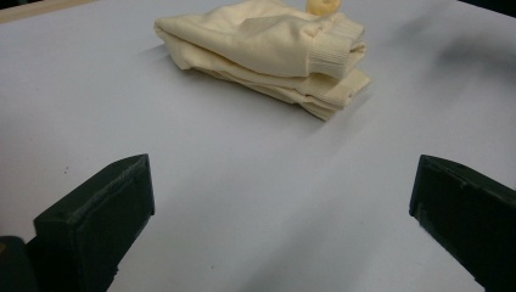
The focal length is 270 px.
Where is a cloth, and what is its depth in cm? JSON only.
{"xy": [268, 46], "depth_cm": 20.1}
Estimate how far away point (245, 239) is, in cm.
16.9
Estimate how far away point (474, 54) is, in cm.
34.4
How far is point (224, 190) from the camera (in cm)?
19.1
